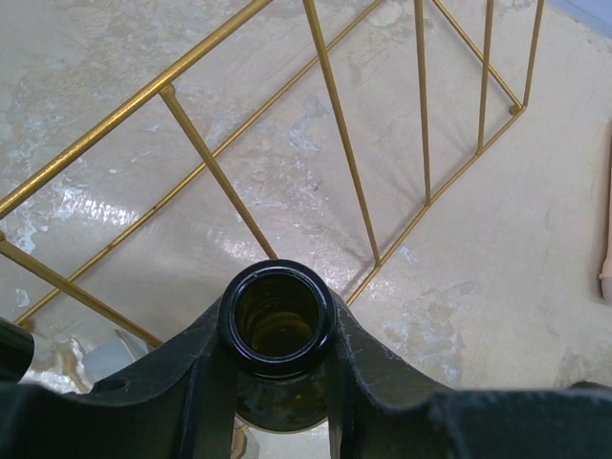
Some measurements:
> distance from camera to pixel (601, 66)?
0.525 m.
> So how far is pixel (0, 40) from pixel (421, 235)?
Best guess: 0.417 m.
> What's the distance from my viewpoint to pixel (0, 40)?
Around 0.334 m.
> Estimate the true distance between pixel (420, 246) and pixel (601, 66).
It comes to 0.359 m.
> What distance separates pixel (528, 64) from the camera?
I'd estimate 0.459 m.
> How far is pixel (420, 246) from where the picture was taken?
0.429 m or so.
